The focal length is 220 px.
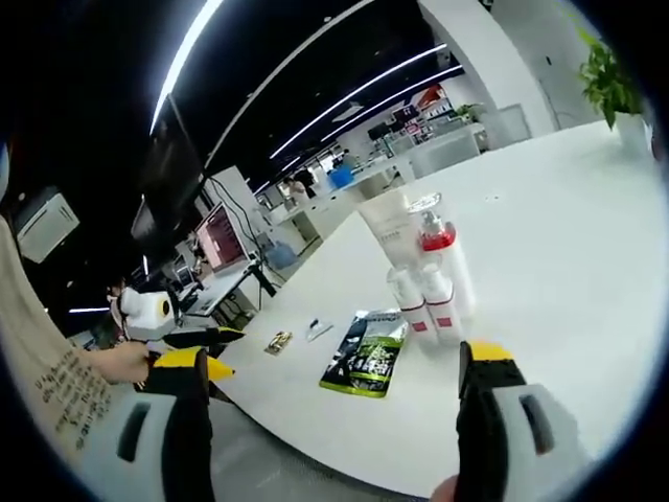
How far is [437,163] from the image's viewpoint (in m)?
1.041

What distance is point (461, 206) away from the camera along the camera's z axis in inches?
20.29

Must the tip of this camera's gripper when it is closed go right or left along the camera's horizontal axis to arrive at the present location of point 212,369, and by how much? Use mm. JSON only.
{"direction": "left", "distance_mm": 150}

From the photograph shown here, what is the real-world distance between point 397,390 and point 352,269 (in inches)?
15.01

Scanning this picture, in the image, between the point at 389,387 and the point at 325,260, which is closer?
the point at 389,387

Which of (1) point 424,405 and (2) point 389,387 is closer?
(1) point 424,405

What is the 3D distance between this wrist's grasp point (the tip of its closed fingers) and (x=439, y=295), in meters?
0.111

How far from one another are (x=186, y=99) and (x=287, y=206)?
8.662ft

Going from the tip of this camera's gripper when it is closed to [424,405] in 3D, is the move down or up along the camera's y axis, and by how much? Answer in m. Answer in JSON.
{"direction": "down", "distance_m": 0.109}

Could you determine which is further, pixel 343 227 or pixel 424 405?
pixel 343 227

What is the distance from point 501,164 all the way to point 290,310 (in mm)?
870

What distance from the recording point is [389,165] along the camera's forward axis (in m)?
2.480

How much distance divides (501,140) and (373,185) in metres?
2.287

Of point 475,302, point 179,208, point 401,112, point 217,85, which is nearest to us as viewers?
point 475,302

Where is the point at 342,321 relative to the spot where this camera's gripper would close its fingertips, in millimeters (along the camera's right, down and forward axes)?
(7, 79, 272)

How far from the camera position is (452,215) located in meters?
0.505

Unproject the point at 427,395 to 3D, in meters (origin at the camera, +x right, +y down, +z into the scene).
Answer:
(0.102, 0.158, 0.184)

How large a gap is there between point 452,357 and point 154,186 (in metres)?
1.067

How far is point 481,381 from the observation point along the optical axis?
6.1cm

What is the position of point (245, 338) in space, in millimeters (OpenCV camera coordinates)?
(-251, 253, 562)

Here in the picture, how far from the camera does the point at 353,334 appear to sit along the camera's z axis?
346mm

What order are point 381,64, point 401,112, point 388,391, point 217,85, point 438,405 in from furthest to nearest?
point 401,112
point 381,64
point 217,85
point 388,391
point 438,405

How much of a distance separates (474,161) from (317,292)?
869 millimetres

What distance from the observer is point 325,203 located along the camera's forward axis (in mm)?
2947

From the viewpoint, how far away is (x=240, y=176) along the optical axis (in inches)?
168.33

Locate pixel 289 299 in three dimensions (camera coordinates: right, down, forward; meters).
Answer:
(-0.129, 0.146, 0.631)

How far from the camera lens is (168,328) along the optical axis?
245mm
